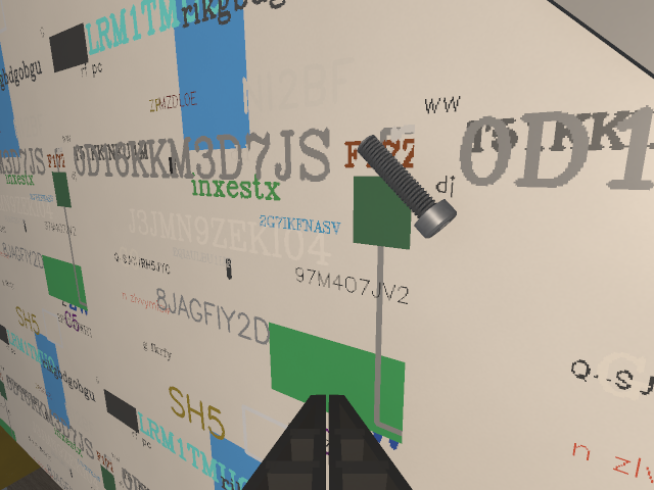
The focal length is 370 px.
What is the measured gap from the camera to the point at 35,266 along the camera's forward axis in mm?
241

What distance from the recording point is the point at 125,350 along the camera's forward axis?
0.635 feet

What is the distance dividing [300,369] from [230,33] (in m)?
0.111

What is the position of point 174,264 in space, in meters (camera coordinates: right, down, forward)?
(-0.064, 0.008, 0.155)

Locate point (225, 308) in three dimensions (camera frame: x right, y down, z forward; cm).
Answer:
(-3.9, 2.4, 14.2)

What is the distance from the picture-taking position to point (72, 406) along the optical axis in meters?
0.251

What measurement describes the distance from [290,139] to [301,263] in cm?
3.8

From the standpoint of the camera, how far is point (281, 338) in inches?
5.05

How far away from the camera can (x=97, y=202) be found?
0.181 meters

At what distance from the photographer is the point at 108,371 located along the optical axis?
209 millimetres

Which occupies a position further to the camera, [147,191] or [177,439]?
[177,439]

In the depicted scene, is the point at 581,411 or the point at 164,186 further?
the point at 164,186

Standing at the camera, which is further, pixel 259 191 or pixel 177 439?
pixel 177 439

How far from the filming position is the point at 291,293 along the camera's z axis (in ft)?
0.400

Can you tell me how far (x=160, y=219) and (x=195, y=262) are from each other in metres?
0.026

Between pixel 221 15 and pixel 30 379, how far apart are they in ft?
1.042

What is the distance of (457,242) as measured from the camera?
0.089 m

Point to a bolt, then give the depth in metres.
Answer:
(407, 188), 0.087 metres
